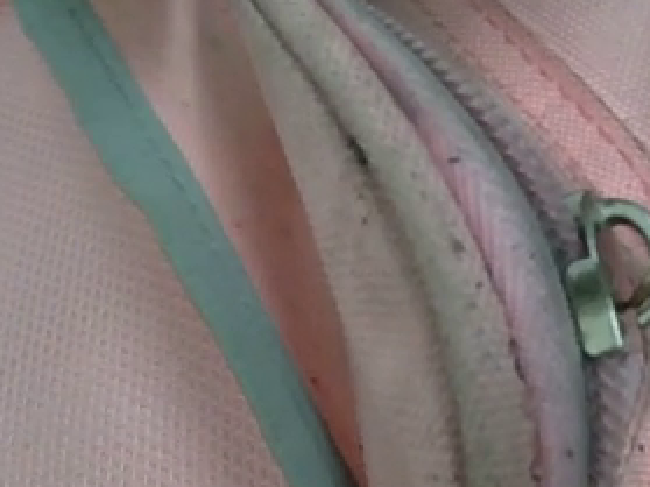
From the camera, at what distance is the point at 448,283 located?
74mm

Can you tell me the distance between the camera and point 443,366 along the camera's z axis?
7.3cm

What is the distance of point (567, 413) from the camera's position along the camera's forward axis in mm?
72

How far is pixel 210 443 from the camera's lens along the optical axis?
0.12 m

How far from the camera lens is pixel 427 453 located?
7.3 cm

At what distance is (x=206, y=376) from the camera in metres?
0.12

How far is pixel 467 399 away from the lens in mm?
71

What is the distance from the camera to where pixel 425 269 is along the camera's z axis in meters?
0.07

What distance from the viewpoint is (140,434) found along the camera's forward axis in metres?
0.12
